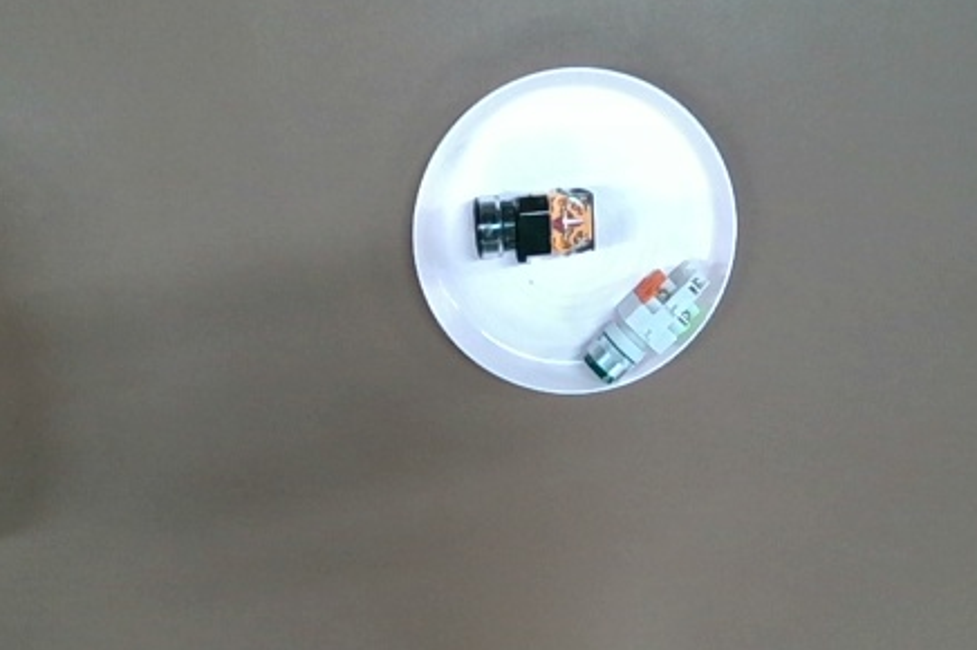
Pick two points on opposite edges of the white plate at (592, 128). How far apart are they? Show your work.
Physical size: about 18.4 cm
Edges: (502, 374), (648, 84)
Size in the image = sqrt((648 - 502)^2 + (374 - 84)^2) = 325 px
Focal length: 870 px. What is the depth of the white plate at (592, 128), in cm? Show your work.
Distance = focal length * physical size / size in the image = 870 * 18.4 / 325 = 49.3 cm
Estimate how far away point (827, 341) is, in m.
0.532
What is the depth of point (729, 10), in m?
0.472
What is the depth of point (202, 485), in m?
0.561
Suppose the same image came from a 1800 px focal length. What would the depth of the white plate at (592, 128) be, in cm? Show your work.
Distance = focal length * physical size / size in the image = 1800 * 18.4 / 325 = 101.9 cm
